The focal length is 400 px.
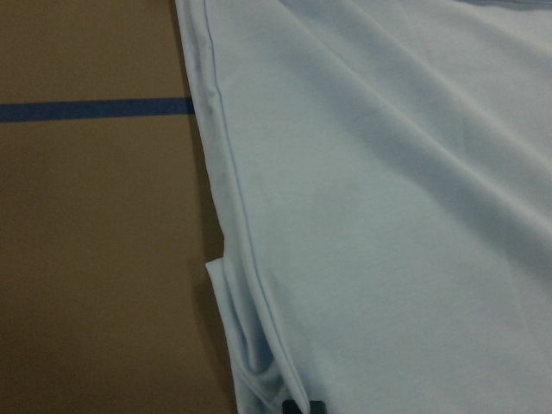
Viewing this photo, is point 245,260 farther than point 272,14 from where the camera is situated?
No

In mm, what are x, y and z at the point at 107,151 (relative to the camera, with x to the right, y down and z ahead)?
(-81, -28, 192)

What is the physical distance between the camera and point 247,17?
231 mm

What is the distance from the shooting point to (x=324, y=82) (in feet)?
0.737

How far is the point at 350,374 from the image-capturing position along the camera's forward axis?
17.5cm

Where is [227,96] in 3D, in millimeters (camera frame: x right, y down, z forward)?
(-26, -59, 211)

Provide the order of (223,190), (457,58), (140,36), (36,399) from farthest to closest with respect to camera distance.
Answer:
1. (457,58)
2. (140,36)
3. (223,190)
4. (36,399)

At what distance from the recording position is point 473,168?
0.726 ft

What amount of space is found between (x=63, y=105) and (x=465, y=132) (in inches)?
8.45

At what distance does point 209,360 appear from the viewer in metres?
0.168

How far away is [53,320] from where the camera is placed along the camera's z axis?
6.43 inches

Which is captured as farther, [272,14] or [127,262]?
[272,14]

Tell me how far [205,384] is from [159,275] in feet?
0.162

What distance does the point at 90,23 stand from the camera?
215 millimetres

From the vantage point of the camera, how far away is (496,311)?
19.6 cm

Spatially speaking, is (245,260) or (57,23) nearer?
(245,260)

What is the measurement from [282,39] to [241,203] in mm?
105

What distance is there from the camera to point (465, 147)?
0.739 ft

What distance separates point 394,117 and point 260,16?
0.319 ft

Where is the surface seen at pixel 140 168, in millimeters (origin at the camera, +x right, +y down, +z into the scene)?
(-65, -19, 192)

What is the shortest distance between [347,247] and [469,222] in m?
0.070

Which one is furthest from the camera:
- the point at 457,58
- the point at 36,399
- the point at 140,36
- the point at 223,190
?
the point at 457,58

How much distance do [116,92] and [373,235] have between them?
14.8cm
